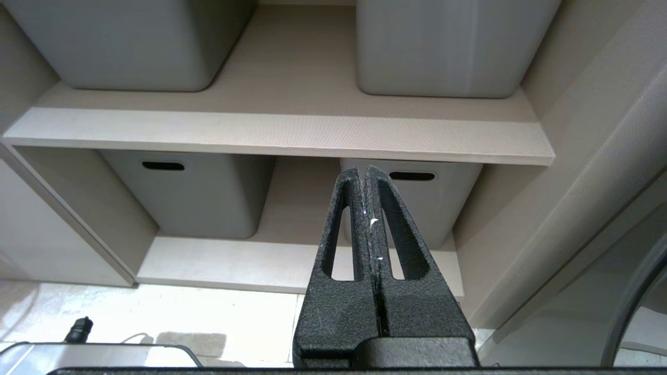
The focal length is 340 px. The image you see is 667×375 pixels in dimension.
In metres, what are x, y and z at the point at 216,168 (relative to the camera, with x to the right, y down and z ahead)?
(-0.208, -0.036, 0.602)

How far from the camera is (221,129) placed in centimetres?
44.5

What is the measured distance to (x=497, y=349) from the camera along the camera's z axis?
23.22 inches

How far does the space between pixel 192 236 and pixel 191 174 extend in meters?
0.244

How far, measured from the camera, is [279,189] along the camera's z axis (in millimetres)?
900

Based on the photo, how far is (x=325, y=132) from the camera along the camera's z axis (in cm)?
43.8

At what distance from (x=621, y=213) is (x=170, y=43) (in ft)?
1.875

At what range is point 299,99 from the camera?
1.597 feet

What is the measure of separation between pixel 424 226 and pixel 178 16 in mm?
572

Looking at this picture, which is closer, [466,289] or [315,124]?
[315,124]

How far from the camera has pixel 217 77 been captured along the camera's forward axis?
52.5 centimetres

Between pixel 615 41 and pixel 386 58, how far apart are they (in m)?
0.235

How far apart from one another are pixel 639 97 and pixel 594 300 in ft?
0.665

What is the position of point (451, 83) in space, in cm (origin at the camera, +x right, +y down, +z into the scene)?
(16.2, -14.3, 45.6)

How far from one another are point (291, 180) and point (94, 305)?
1.733ft

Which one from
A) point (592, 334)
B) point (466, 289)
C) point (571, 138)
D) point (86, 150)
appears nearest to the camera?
point (592, 334)

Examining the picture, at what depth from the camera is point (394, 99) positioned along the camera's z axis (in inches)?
18.96

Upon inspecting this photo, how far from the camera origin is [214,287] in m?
0.753

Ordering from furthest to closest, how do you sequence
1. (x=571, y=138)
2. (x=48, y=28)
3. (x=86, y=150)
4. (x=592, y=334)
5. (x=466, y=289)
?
1. (x=466, y=289)
2. (x=86, y=150)
3. (x=48, y=28)
4. (x=571, y=138)
5. (x=592, y=334)

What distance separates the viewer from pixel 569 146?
0.385 metres

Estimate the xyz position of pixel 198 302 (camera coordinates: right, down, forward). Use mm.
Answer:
(-294, 251, 737)

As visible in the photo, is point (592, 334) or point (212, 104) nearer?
point (592, 334)
